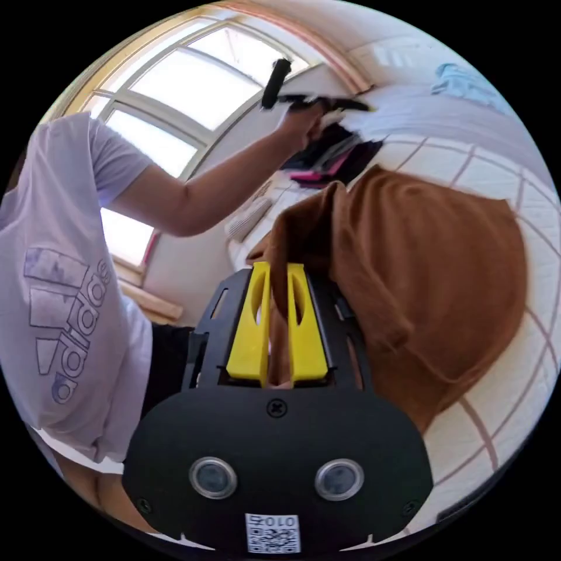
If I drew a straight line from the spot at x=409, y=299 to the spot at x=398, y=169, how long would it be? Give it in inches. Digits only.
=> 14.6
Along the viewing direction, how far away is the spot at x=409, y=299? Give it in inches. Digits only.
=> 8.3
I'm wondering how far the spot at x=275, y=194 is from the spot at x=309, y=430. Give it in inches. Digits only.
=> 34.8
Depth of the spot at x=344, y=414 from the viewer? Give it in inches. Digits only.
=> 1.6
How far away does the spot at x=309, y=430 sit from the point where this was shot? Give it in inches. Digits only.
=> 1.5
